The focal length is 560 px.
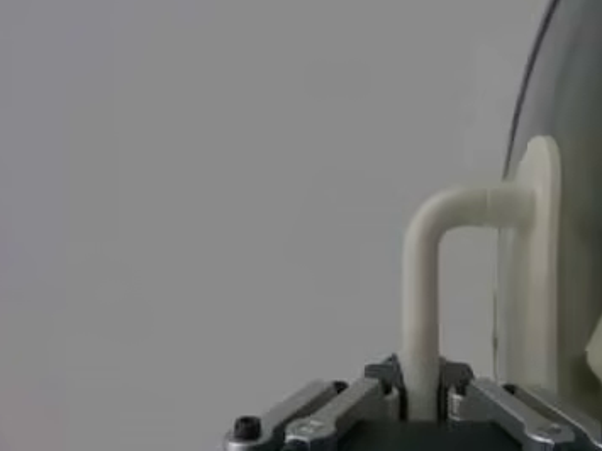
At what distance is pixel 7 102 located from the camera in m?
0.56

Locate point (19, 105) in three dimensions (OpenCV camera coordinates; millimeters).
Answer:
(-250, -107, 552)

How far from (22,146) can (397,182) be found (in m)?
0.34

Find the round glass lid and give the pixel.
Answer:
(596, 121)

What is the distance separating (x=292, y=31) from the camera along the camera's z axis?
0.54 m

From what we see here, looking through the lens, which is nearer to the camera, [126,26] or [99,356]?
[99,356]

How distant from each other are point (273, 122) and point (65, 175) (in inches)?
7.47

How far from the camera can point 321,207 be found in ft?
1.67

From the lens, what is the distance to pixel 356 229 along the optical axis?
1.656 feet

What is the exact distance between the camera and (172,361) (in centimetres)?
50.3

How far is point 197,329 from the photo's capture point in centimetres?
50.5

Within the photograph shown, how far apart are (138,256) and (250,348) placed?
0.13 meters

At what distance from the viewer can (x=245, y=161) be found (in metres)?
0.52

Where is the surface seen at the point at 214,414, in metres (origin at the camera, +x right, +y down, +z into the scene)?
(-0.072, 0.162, 0.493)

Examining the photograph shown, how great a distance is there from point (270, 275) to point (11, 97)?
28.7 cm

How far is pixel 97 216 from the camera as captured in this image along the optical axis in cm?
52.7
